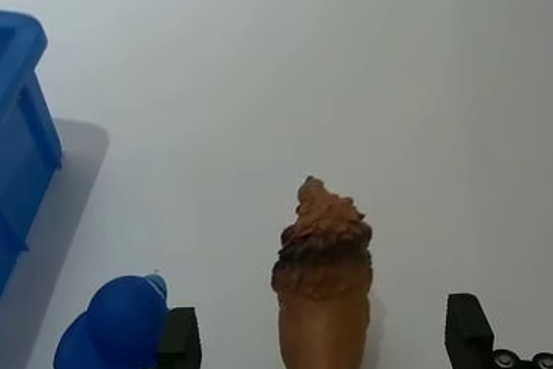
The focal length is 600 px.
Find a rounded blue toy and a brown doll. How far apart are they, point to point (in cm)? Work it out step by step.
Rounded blue toy: at (112, 341), depth: about 19.5 cm
Brown doll: at (323, 274), depth: about 18.6 cm
Gap across the image: about 7.3 cm
Depth gap = 19.5 - 18.6 = 0.9 cm
Distance = sqrt(gap across the image^2 + depth gap^2) = sqrt(7.3^2 + 0.9^2) = 7.4 cm
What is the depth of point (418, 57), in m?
0.353
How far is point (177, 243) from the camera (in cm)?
26.3
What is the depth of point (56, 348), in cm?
22.9
